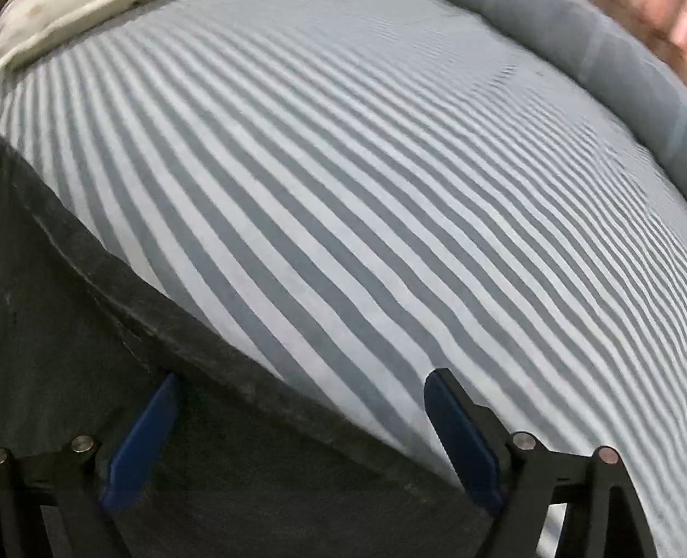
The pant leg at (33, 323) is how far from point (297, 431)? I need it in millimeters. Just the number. 134
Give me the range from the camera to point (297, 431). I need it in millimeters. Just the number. 115
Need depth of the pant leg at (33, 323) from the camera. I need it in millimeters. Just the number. 108
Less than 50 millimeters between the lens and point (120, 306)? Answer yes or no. no
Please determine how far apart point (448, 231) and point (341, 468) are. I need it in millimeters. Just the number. 125
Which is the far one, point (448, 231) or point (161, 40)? point (161, 40)
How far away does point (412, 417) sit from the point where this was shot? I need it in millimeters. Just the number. 127
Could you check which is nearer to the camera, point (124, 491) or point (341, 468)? point (124, 491)
